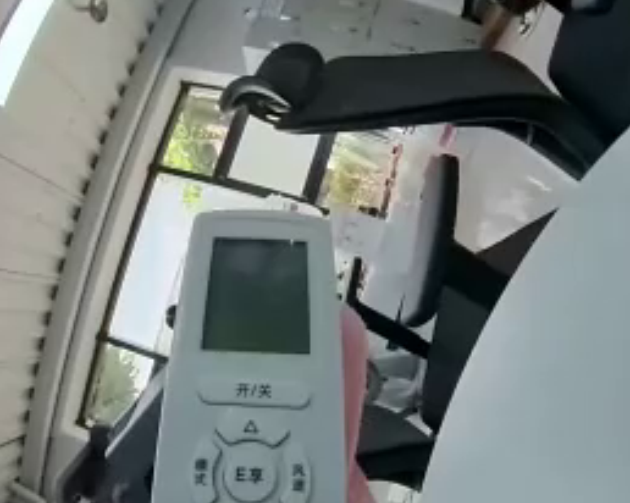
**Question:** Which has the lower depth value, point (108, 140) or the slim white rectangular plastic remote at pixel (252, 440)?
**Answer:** Looks like the slim white rectangular plastic remote at pixel (252, 440).

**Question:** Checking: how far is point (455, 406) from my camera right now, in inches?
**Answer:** Approximately 13.5 inches.

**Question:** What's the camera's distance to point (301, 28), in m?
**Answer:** That's 2.925 metres.

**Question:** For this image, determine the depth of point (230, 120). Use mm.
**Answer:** 3520 millimetres, roughly.

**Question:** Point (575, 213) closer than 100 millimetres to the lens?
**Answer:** No

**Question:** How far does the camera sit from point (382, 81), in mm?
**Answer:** That's 713 millimetres.

